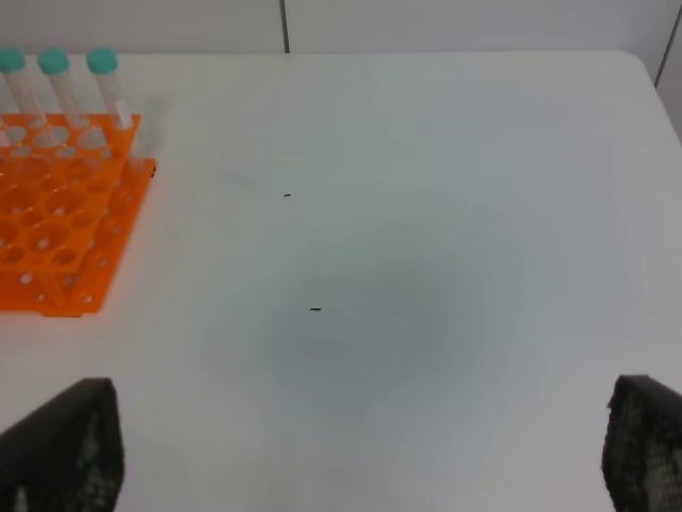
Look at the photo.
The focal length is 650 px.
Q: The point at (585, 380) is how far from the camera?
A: 0.430 meters
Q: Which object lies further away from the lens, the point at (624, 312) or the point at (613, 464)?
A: the point at (624, 312)
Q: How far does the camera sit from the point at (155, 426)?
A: 0.412 meters
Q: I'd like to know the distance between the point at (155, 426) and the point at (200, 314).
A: 0.089 meters
